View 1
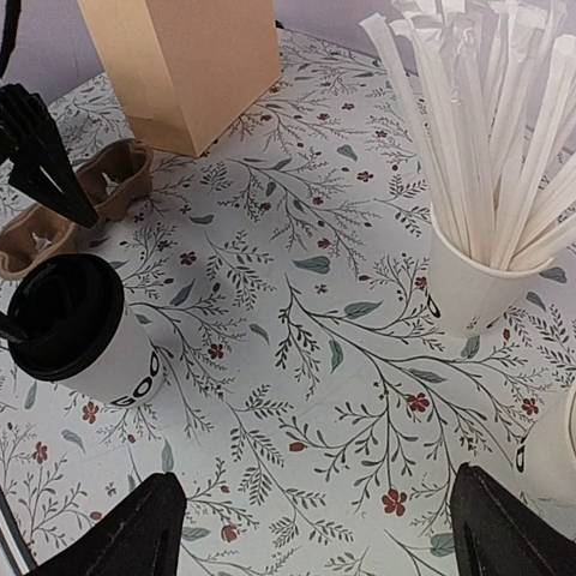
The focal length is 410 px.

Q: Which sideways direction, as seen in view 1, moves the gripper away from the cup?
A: left
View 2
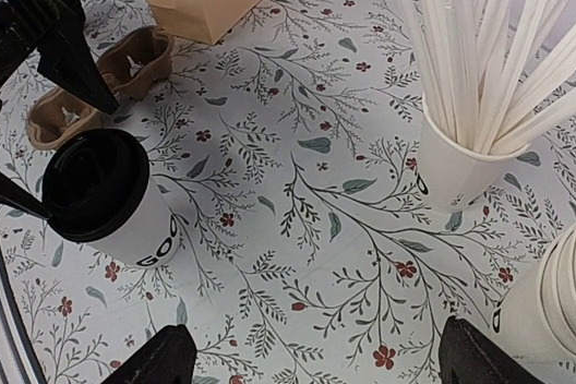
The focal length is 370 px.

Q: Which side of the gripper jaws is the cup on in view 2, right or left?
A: left
